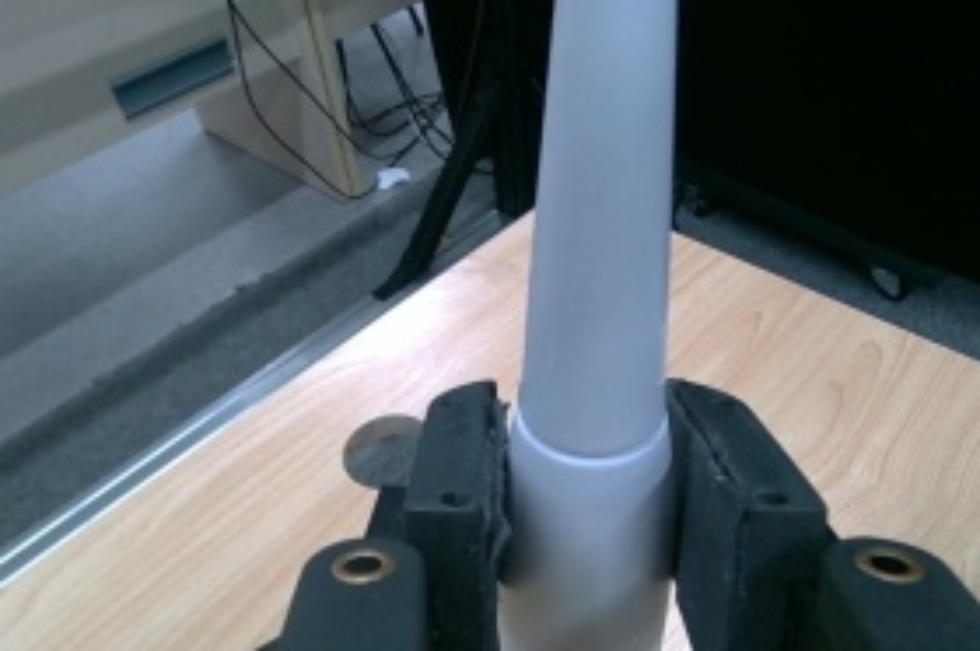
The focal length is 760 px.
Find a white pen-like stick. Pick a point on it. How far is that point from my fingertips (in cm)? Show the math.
Where the fingertips would meet: at (569, 453), depth ≈ 11.4 cm
White pen-like stick: at (582, 603), depth ≈ 9.6 cm
Forward = object depth - fingertip depth = 9.6 - 11.4 = -1.8 cm
Right of the fingertips ≈ 0.0 cm
Down from the fingertips ≈ 1.8 cm
Straight-line distance = √(forward² + right² + down²) = √((-1.8)² + 0.0² + 1.8²) = 2.5 cm
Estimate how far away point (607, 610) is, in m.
0.096
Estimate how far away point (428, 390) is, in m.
0.429
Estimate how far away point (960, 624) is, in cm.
6.2
